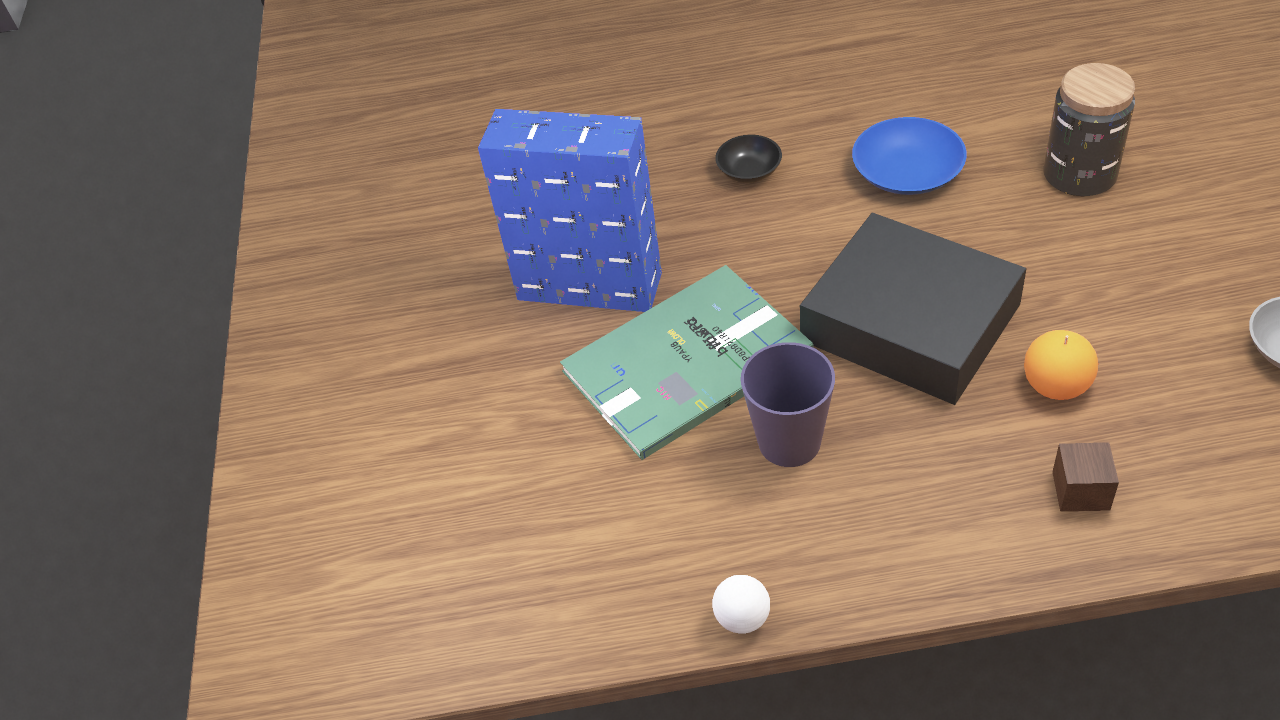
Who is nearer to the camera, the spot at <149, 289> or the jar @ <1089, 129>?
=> I'd say the jar @ <1089, 129>.
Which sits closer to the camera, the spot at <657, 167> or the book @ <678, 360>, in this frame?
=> Pretty sure it's the book @ <678, 360>.
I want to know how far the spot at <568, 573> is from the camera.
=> 1.18 m, roughly.
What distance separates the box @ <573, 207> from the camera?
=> About 1.29 m.
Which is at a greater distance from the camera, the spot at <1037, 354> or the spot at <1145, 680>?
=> The farther one is the spot at <1145, 680>.
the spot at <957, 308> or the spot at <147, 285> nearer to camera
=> The spot at <957, 308>.
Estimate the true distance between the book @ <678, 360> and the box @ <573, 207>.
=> Somewhere around 0.19 m.
